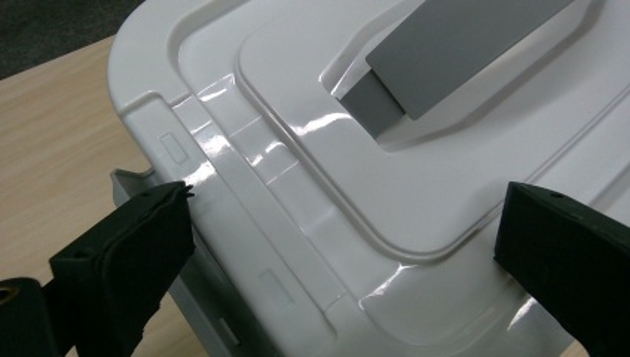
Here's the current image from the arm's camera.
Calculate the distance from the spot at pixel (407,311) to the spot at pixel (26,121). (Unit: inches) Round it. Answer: 12 in
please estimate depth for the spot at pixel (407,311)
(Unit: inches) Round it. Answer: 3 in
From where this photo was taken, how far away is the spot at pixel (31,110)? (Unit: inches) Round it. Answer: 10 in
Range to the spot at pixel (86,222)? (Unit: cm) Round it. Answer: 22 cm
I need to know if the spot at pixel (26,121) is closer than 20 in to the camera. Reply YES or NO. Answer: YES
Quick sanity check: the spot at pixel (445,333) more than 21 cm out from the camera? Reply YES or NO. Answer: NO
